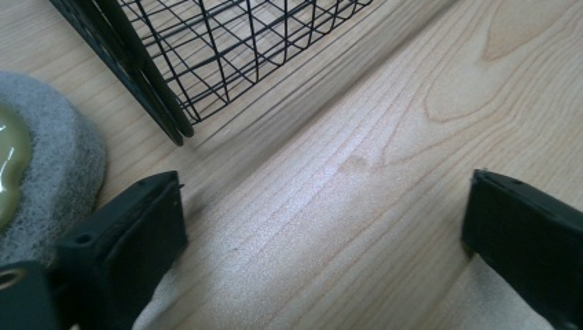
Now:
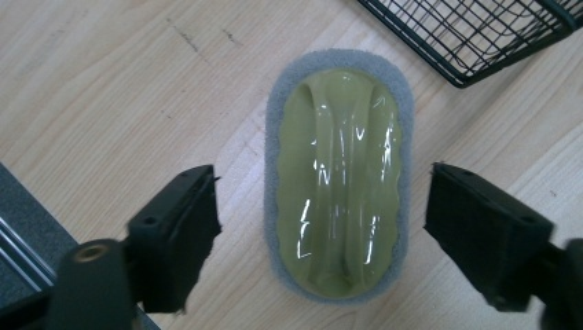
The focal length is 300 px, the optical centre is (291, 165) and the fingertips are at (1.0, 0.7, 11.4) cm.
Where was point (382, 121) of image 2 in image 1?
out of view
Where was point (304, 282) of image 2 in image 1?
out of view
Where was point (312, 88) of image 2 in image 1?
out of view
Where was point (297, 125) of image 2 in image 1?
out of view
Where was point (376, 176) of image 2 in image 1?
out of view
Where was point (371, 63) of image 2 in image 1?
[17, 88]
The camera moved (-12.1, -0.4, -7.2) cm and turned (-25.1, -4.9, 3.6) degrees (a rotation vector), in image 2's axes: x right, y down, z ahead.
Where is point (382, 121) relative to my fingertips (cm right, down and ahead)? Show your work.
Same point in image 1: out of view, so can't triangulate
Estimated depth ≈ 14.4 cm
Right of the camera = (x - centre x) * depth / focal length = (382 - 291) * 14.4 / 300 = 4.4 cm
Down from the camera = (y - centre y) * depth / focal length = (121 - 165) * 14.4 / 300 = -2.1 cm
Offset = (right, down, depth) - fingertips = (4.4, -2.1, 14.4) - (1.0, 0.7, 11.4) = (3.4, -2.8, 3.0) cm
Would closing now pinch that exact spot? no
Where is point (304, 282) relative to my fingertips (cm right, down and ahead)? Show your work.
Same point in image 1: out of view, so can't triangulate
Estimated depth ≈ 14.3 cm
Right of the camera = (x - centre x) * depth / focal length = (304 - 291) * 14.3 / 300 = 0.6 cm
Down from the camera = (y - centre y) * depth / focal length = (282 - 165) * 14.3 / 300 = 5.6 cm
Offset = (right, down, depth) - fingertips = (0.6, 5.6, 14.3) - (1.0, 0.7, 11.4) = (-0.4, 4.9, 2.9) cm
Would closing now pinch that exact spot? no
